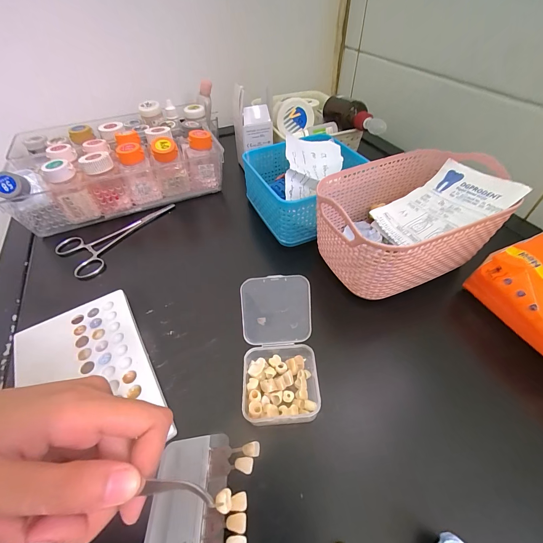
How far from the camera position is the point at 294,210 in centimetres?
28.6

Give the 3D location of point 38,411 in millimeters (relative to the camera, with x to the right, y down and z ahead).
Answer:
(-106, 64, 126)

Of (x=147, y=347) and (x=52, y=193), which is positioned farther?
(x=52, y=193)

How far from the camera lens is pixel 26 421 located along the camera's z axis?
12.3 centimetres

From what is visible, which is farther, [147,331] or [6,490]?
[147,331]

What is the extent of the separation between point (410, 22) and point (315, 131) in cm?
34.3

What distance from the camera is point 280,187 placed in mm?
363

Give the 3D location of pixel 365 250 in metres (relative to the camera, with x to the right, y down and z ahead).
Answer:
(0.074, -0.016, 0.218)

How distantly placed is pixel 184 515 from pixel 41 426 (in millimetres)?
95

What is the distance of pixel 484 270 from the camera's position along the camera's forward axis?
249 millimetres

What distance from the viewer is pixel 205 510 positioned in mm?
158

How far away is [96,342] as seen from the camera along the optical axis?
0.241 m

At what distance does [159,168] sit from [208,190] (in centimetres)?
7.4

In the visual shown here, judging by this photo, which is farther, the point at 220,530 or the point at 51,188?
the point at 51,188

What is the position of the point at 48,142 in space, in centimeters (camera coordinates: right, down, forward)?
(-33.1, -19.2, 41.0)

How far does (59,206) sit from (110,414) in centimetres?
30.2

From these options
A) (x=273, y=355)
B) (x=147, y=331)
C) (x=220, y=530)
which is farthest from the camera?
(x=147, y=331)

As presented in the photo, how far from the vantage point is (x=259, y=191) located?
0.336 meters

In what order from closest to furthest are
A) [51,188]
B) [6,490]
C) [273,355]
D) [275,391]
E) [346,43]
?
[6,490] < [275,391] < [273,355] < [51,188] < [346,43]

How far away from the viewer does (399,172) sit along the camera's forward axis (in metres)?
0.307

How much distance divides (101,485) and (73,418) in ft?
0.105

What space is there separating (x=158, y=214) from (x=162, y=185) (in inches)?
1.51

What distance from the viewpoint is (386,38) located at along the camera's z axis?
0.542m
